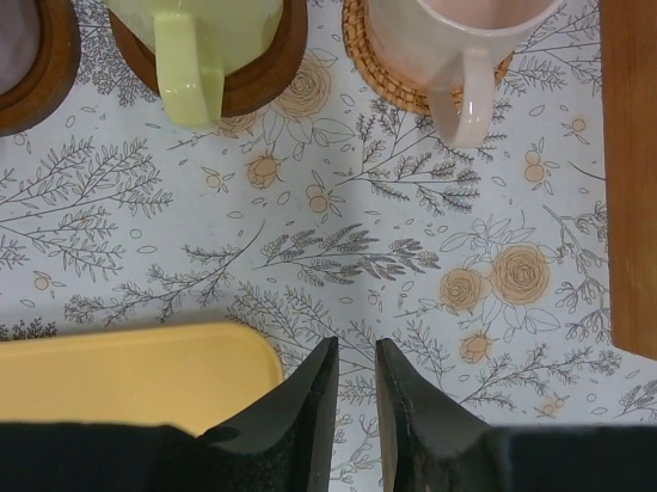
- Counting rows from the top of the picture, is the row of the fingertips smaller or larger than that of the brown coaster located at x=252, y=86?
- larger
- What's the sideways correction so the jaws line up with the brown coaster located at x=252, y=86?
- left: 61 millimeters
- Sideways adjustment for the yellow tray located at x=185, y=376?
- left: 104 millimeters
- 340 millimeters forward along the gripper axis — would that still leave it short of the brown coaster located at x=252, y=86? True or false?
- false
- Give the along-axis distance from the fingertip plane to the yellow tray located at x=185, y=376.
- about 60 millimeters
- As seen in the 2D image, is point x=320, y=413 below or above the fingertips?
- below
